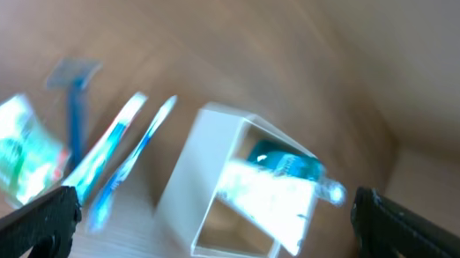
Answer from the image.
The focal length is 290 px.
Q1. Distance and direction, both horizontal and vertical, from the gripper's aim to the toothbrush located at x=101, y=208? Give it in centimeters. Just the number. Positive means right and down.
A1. -15.4, +22.5

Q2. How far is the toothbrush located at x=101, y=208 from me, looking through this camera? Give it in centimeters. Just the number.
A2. 38.0

